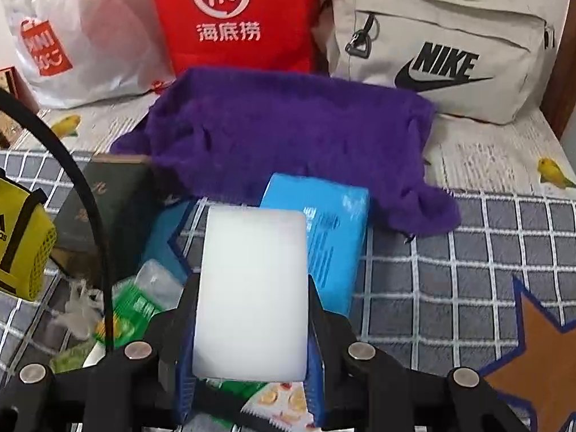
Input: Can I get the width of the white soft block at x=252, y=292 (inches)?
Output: Something like 1.2 inches.
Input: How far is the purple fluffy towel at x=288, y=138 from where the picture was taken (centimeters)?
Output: 41.9 centimeters or so.
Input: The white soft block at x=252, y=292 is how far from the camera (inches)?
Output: Looks like 3.6 inches.
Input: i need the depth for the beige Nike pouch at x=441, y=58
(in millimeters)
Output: Maybe 384 millimeters.
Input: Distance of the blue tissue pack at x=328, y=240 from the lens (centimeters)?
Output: Approximately 25.3 centimeters.
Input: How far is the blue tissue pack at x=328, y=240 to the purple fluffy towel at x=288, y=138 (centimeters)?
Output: Estimated: 19.5 centimeters.
